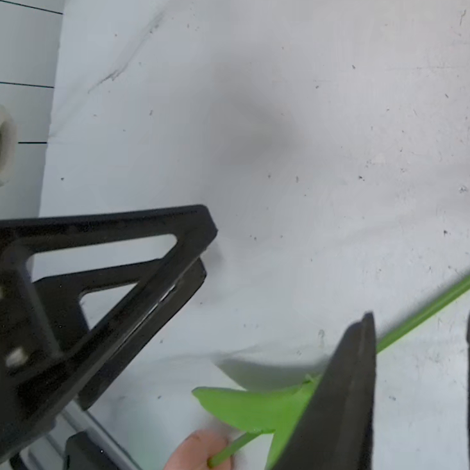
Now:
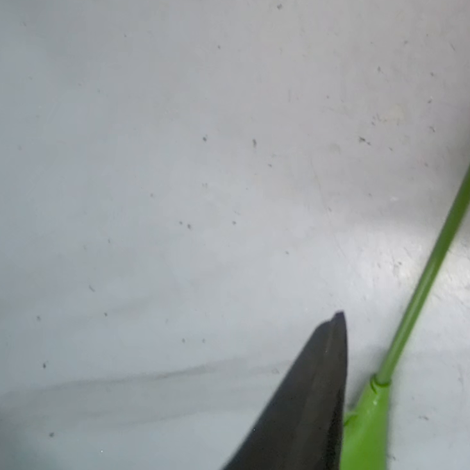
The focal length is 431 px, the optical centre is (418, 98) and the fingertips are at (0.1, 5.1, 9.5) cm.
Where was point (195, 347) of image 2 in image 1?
[252, 331]
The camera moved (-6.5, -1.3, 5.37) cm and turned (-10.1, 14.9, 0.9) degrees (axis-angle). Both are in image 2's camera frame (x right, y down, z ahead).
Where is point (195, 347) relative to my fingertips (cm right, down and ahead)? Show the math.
Match in image 1: (252, 331)
Lens distortion: small
Corrected for the turn = (252, 331) rotated by (10.1, -14.9, -0.9) degrees = (130, 269)
Disparity in y = 269 − 347 = -78 px
Pixels from centre = 269 − 98 = 171 px
Depth = (focal length × move down − pixels from centre × move ahead) ÷ disparity = (431 × (-1.3) − 171 × 5.37) ÷ (-78) = (-560.3 − 918.27) ÷ (-78) = -1478.57 ÷ (-78) = 19.0 cm
Right of the camera ≈ -9.8 cm
Down from the camera ≈ 10.3 cm
From the fingertips = (right, down, depth) − fingertips = (-9.8, 10.3, 19.0) − (0.1, 5.1, 9.5) = (-9.9, 5.2, 9.5) cm
Would the fingertips close on that exact spot? no
